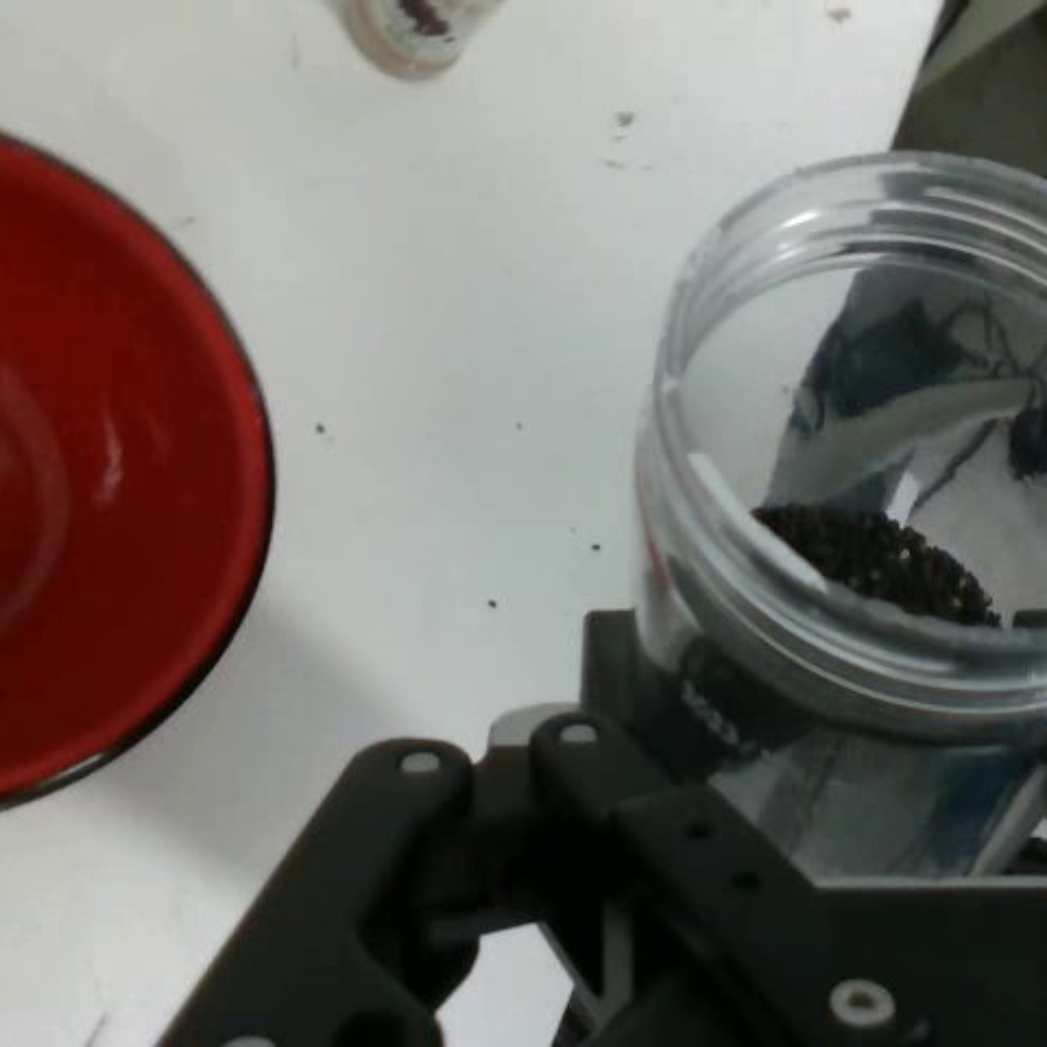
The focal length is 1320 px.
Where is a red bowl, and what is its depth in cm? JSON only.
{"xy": [49, 459], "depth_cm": 33.4}
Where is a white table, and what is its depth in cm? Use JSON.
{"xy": [465, 326], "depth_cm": 42.2}
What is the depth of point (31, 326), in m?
0.325
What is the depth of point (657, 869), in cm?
11.1
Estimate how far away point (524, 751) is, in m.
0.150
